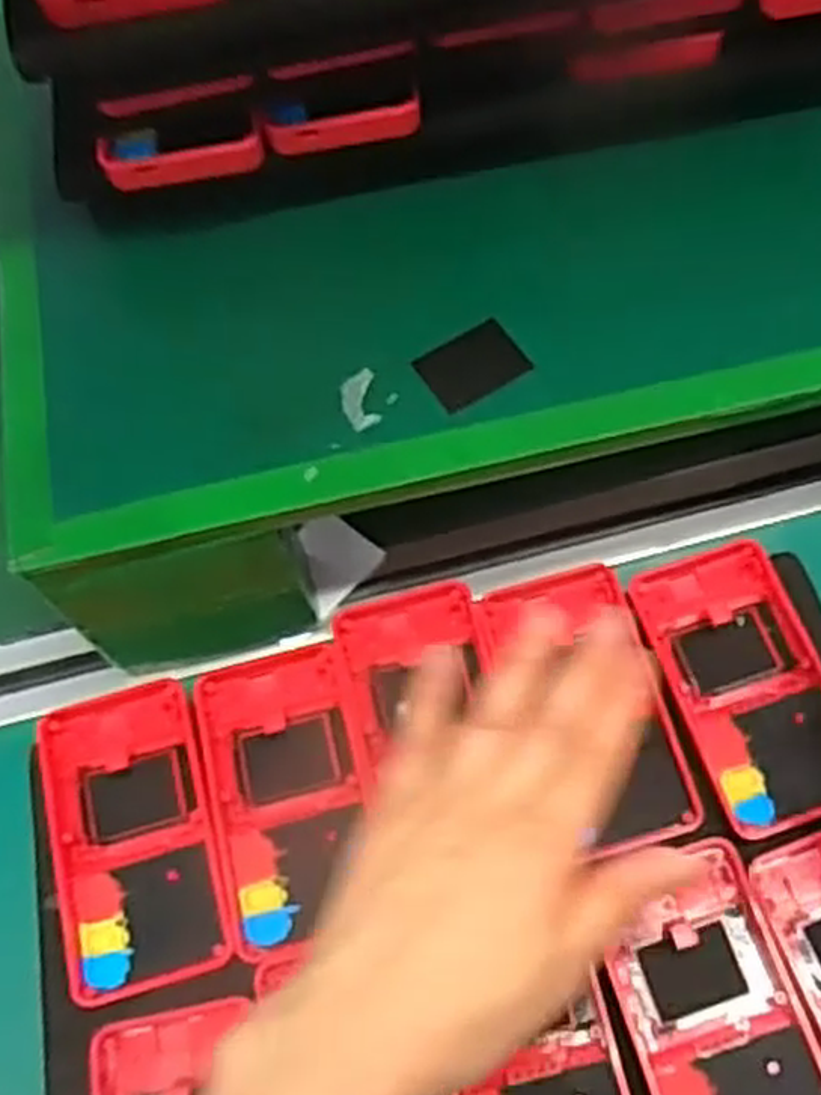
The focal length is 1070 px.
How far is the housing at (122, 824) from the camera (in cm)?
42.7
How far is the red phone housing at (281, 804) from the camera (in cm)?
42.9
